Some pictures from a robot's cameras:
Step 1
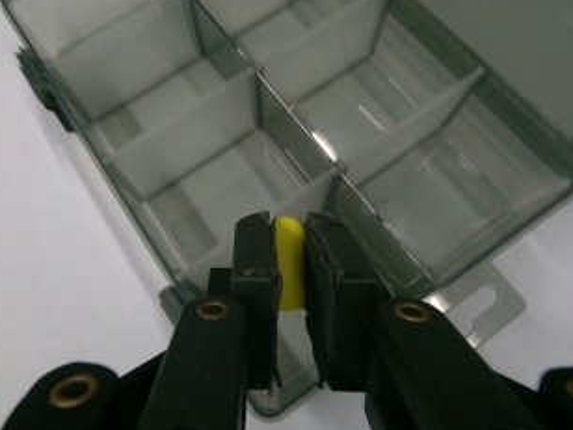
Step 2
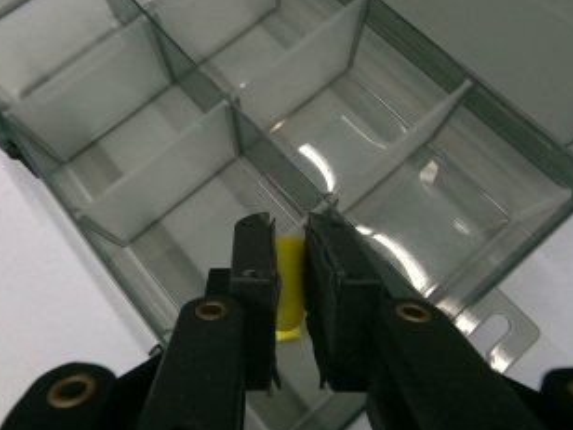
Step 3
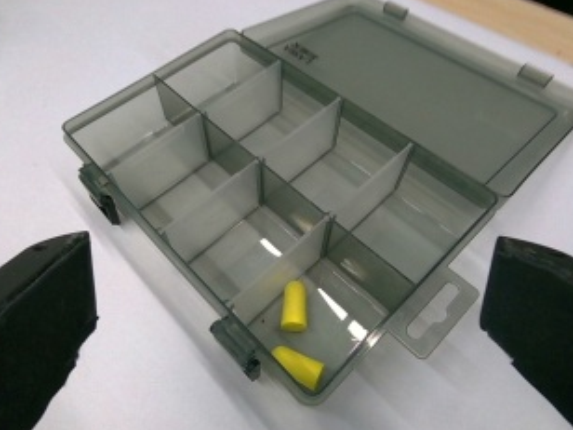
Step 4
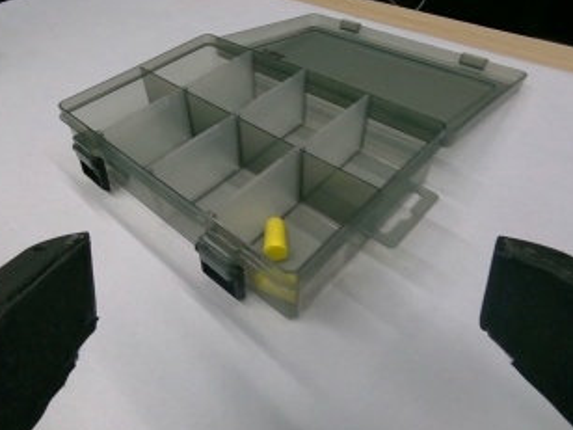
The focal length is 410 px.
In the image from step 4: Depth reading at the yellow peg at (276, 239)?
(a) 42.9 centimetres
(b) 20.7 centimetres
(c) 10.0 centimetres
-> b
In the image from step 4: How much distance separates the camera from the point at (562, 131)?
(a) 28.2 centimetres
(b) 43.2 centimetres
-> a
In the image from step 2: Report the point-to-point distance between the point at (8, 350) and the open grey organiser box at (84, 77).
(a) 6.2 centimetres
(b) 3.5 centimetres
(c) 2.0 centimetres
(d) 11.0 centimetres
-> d
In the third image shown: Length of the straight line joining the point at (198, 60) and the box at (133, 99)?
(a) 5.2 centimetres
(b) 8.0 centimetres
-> a
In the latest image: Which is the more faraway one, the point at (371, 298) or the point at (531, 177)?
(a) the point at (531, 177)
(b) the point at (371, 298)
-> a
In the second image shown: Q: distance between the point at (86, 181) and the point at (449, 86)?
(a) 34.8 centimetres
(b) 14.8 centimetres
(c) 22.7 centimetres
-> b
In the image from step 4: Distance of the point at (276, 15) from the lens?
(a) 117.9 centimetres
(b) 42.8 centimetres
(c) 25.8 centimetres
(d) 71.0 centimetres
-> b
